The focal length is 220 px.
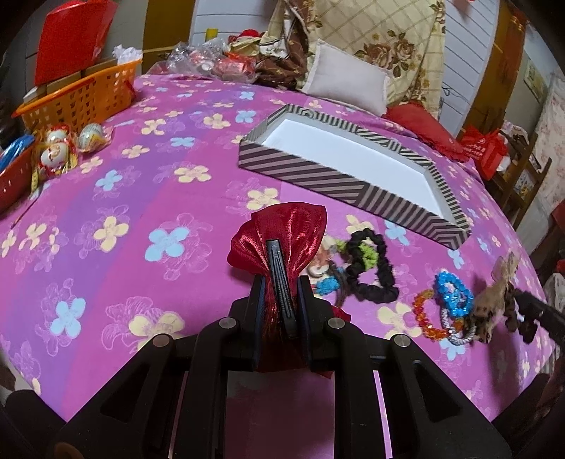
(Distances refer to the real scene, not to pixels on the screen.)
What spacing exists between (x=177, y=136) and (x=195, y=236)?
20.5 cm

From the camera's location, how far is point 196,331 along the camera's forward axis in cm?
12.4

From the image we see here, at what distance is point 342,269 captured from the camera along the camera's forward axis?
0.170 m

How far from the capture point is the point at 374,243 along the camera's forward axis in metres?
0.191

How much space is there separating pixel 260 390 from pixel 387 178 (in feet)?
1.113

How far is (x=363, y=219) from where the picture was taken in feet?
0.768

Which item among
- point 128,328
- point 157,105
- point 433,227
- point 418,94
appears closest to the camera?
point 128,328

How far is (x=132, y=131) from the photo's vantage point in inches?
10.86

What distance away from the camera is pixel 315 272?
16.4 cm

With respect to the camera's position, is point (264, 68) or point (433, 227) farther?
point (264, 68)

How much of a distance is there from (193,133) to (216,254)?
23.1 cm

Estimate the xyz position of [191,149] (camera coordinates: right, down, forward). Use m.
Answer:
(-0.120, -0.112, 0.266)

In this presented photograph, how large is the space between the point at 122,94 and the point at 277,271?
0.525 metres

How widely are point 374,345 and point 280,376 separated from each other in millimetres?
77

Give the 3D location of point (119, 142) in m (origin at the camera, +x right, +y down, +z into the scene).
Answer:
(-0.252, -0.139, 0.253)

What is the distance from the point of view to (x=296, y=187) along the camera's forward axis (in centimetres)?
24.8

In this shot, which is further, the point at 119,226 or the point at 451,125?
the point at 451,125

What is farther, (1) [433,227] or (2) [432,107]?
(2) [432,107]

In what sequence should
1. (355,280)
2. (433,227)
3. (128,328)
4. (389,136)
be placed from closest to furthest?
1. (128,328)
2. (355,280)
3. (433,227)
4. (389,136)

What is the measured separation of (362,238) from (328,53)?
1.066 m

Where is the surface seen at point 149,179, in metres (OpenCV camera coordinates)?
(-0.148, -0.059, 0.211)

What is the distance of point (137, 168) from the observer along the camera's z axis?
0.726 ft

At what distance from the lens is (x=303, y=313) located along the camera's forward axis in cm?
8.3
